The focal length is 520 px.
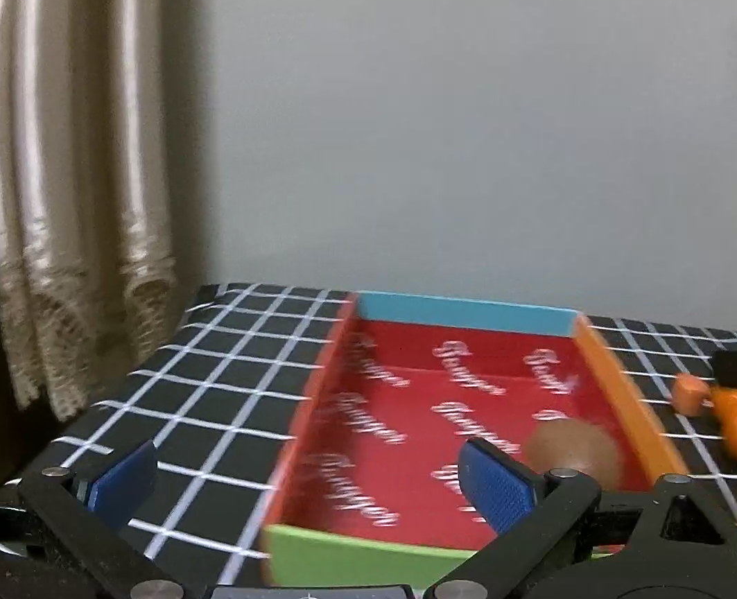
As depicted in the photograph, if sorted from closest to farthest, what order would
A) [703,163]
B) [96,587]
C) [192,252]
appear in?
1. [96,587]
2. [703,163]
3. [192,252]

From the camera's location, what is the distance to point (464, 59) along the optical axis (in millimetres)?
501

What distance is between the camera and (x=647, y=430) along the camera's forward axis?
226 millimetres

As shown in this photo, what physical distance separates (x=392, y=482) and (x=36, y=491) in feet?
0.696

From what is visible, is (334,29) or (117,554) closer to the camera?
(117,554)

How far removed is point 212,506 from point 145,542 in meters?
0.041

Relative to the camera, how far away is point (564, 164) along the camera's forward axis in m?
0.517

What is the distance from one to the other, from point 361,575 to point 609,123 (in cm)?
51.3

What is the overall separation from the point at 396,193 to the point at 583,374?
12.02 inches

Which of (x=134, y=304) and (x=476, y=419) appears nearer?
(x=476, y=419)

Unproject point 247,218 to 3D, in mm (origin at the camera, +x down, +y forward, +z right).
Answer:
(-97, 600, -143)

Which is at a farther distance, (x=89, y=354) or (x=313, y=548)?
(x=89, y=354)

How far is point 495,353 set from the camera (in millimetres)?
377

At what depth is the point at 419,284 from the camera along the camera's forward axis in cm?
58.8

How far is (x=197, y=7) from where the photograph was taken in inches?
20.67

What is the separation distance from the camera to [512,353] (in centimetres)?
37.5

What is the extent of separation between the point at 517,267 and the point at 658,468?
37.4cm

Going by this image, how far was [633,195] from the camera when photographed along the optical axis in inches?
20.12

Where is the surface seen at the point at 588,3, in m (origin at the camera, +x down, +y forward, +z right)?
(-0.316, 0.455, 0.244)

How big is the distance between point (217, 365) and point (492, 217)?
1.093 ft

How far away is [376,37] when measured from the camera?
1.670 ft

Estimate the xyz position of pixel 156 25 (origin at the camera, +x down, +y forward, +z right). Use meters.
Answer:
(-0.309, 0.483, -0.227)

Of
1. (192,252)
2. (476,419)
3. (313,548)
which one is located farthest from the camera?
(192,252)
